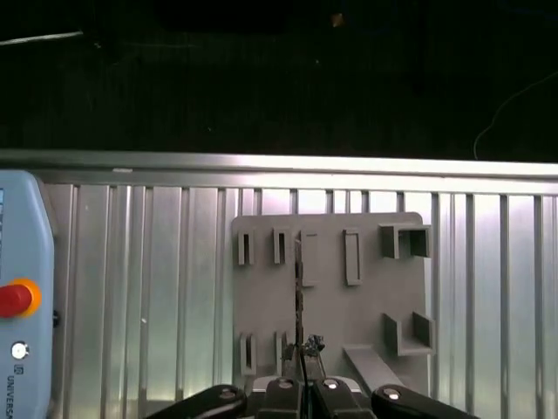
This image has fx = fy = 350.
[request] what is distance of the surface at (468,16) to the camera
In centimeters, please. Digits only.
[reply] 119.0
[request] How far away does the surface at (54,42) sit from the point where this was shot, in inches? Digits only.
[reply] 44.8
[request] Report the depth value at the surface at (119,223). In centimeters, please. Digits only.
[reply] 37.3
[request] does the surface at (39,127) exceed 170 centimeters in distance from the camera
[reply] nope
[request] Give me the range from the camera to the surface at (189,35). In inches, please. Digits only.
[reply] 45.6
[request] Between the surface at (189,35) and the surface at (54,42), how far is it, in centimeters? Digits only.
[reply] 44.8
